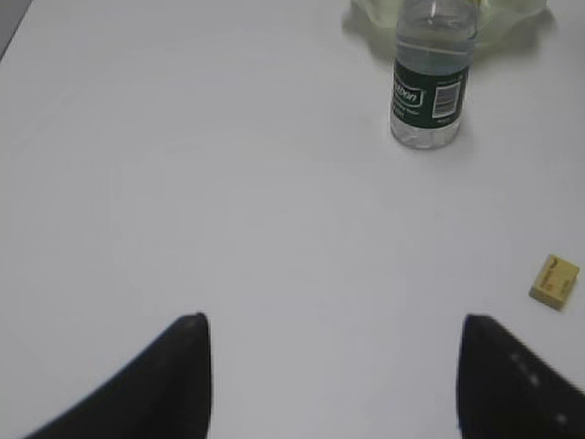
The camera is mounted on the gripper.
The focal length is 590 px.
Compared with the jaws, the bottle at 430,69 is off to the right.
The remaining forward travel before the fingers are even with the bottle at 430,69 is 13.4 in.
